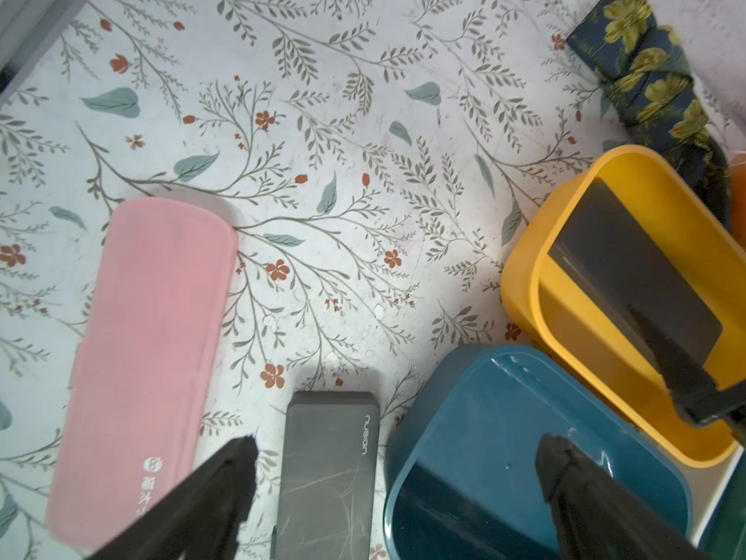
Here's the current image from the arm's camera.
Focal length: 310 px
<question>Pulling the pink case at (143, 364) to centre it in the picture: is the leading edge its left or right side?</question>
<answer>Right</answer>
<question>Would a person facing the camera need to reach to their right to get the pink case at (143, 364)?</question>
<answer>Yes</answer>
